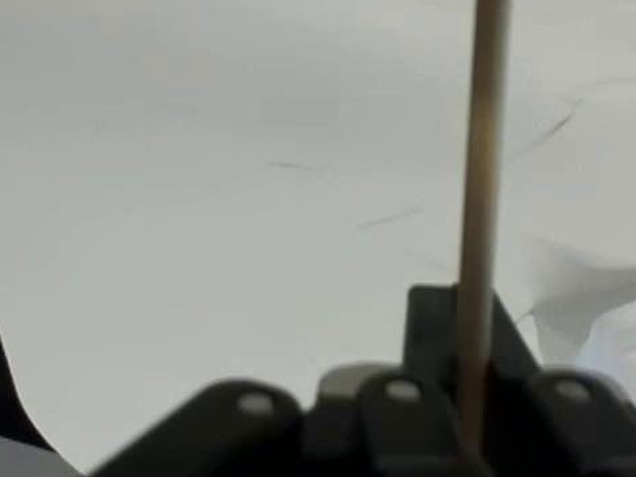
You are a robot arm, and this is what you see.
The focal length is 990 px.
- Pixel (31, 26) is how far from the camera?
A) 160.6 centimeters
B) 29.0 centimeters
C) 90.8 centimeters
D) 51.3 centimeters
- B
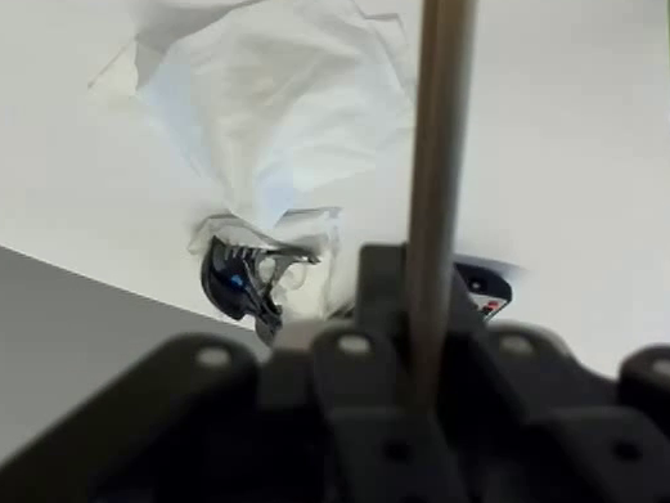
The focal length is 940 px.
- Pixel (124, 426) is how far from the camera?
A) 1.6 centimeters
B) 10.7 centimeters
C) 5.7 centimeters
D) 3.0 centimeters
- B
